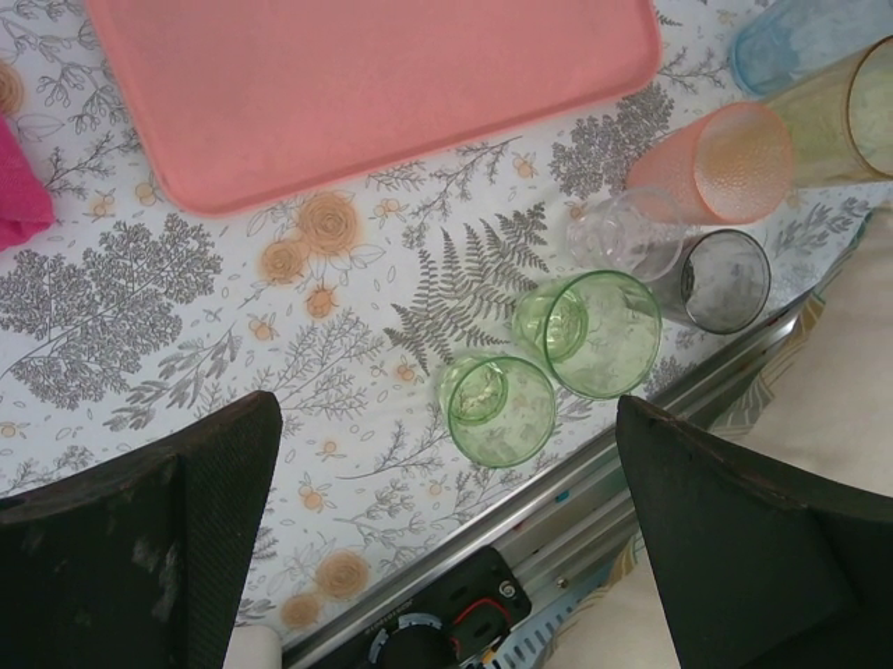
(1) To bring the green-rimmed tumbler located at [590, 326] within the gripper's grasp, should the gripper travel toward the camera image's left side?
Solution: no
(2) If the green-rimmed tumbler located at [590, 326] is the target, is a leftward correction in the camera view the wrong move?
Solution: yes
